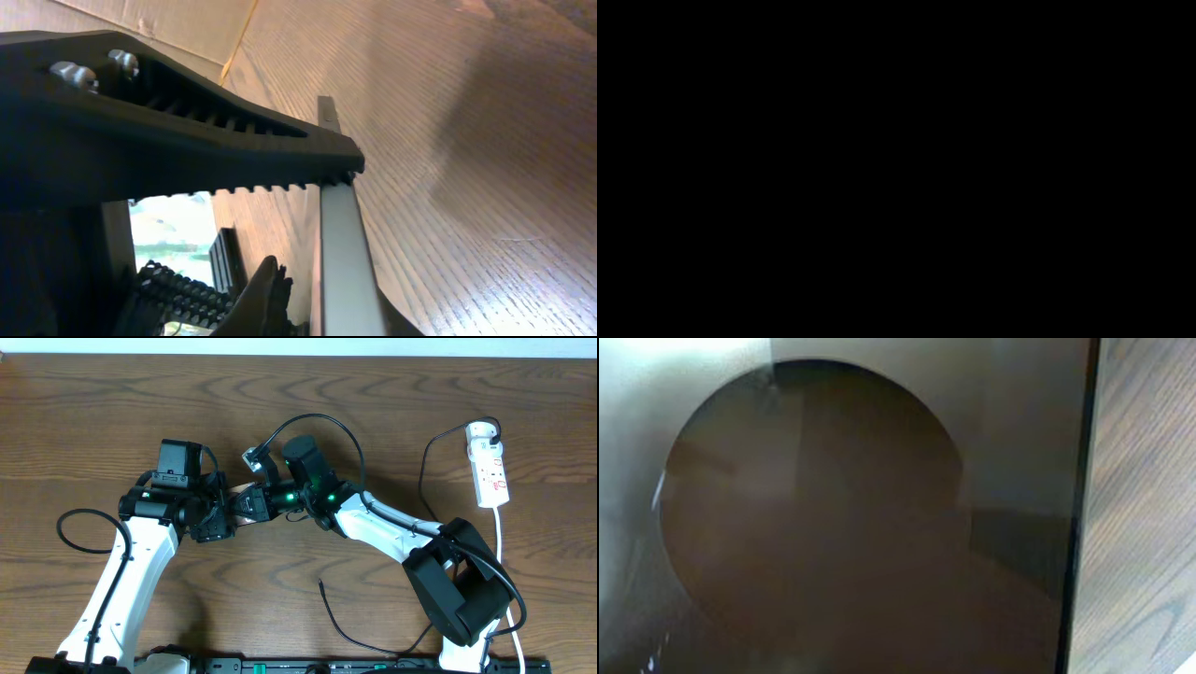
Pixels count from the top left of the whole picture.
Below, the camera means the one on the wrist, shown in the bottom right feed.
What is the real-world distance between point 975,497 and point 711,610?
42 millimetres

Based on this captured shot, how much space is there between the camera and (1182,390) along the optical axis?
0.28m

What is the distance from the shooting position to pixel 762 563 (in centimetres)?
7.7

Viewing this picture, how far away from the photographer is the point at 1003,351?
0.250ft

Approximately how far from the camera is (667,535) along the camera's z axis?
75 mm

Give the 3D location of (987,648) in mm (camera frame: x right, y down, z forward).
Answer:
(13, 22, 82)

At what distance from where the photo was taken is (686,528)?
0.07 m

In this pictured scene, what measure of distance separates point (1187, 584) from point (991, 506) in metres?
0.41

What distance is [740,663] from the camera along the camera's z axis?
0.257ft

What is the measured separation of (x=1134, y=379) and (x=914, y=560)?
0.22 meters

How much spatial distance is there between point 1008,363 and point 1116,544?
11.93 inches

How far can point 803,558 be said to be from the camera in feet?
0.25

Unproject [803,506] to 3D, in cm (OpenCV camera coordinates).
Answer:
(-1.4, 0.0, 7.6)

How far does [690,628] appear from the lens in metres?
0.08

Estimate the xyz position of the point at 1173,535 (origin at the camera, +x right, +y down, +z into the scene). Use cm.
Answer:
(17.9, 2.0, 37.0)

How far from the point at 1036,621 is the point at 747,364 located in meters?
0.06

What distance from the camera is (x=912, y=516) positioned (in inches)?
3.07

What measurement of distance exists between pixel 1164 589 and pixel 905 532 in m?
0.40
